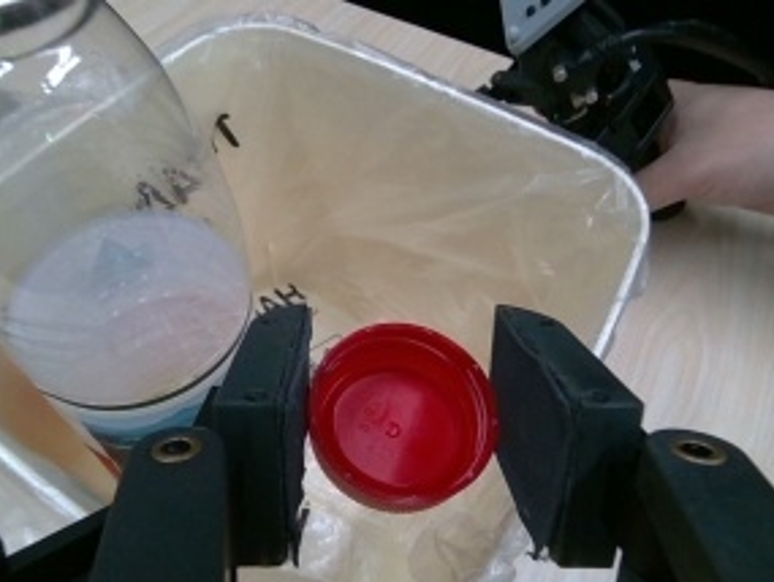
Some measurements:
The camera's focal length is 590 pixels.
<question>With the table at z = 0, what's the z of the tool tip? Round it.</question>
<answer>The tips are 16 cm up.</answer>
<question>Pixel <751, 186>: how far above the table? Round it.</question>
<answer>It's 7 cm up.</answer>
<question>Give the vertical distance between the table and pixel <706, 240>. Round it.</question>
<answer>It's 0 cm up.</answer>
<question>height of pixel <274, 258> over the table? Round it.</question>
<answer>Its height is 3 cm.</answer>
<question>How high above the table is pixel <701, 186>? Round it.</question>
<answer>It's 6 cm up.</answer>
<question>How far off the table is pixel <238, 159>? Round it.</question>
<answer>It's 9 cm up.</answer>
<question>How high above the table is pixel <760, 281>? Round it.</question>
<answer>Its height is 0 cm.</answer>
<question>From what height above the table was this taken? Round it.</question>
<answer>The camera is at 26 cm.</answer>
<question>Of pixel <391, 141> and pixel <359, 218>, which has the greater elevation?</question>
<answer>Pixel <391, 141> is higher.</answer>
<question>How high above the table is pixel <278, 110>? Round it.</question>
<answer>It's 11 cm up.</answer>
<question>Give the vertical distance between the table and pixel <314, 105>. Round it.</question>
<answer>Its height is 12 cm.</answer>
